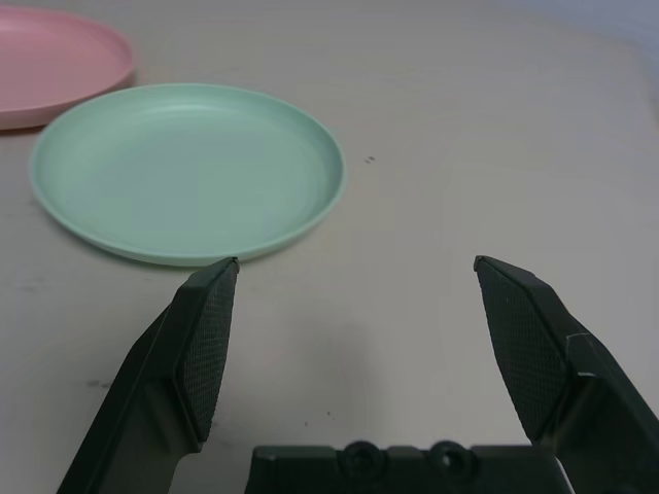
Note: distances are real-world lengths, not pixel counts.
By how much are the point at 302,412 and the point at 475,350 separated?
9.4 centimetres

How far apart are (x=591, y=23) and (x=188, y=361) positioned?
79.5cm

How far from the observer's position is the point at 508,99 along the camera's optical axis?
1.323ft

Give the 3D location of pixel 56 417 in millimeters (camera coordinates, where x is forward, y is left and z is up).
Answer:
(153, 102, -65)

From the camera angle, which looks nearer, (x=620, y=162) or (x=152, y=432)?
(x=152, y=432)

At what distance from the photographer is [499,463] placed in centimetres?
6.0

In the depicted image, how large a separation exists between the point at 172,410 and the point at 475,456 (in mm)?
57

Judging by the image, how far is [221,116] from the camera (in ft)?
1.032

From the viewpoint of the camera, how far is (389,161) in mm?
307

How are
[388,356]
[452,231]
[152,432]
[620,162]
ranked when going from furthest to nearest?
[620,162] → [452,231] → [388,356] → [152,432]

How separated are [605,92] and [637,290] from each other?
0.310m

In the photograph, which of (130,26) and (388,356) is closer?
(388,356)

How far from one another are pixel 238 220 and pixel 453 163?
17.6 centimetres

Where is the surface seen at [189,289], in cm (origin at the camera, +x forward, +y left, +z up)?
(10.0, 3.3, -1.1)

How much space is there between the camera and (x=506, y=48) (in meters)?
0.501

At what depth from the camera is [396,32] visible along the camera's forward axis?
49.5 centimetres

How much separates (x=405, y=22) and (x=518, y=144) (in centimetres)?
27.7

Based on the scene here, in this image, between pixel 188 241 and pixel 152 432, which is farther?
pixel 188 241

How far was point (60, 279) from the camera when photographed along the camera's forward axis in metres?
0.196

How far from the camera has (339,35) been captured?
1.527 ft

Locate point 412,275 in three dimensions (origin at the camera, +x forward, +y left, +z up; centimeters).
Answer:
(23.3, -5.1, -1.6)

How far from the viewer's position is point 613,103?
1.420 feet

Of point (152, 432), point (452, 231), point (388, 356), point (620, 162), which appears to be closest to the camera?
point (152, 432)
